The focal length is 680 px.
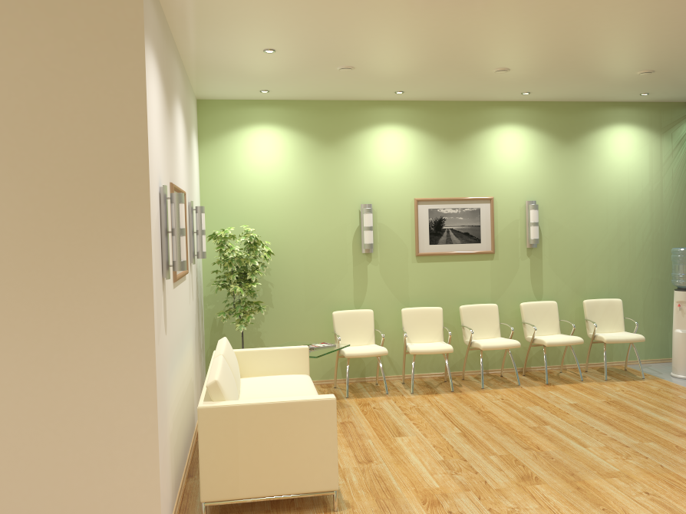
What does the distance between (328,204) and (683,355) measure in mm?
4456

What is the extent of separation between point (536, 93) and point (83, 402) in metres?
6.15

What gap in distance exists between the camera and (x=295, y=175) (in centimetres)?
795

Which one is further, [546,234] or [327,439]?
[546,234]

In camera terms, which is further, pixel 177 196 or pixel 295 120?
pixel 295 120

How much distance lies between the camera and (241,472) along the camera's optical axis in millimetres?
4313

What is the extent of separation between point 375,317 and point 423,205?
146 centimetres

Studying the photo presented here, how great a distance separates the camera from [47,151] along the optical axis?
12.1ft

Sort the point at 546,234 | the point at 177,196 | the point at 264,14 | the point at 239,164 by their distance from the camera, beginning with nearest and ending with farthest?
the point at 177,196 → the point at 264,14 → the point at 239,164 → the point at 546,234

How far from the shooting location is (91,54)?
370 cm

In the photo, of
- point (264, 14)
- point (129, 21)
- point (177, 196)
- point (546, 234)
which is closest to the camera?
point (129, 21)

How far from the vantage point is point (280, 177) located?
312 inches

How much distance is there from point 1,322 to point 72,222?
25.5 inches

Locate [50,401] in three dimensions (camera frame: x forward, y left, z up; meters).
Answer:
(3.73, 1.58, -0.78)

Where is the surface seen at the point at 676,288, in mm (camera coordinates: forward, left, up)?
(8685, -4308, -402)

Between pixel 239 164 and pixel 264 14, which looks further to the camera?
pixel 239 164

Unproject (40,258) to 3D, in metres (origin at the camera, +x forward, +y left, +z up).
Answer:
(3.70, 1.62, -0.01)

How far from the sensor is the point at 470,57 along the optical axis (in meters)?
6.10

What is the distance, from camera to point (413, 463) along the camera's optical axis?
17.3ft

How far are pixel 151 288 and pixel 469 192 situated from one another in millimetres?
5264

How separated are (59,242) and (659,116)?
7.59 meters

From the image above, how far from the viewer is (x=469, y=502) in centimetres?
449

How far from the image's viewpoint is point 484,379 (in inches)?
318
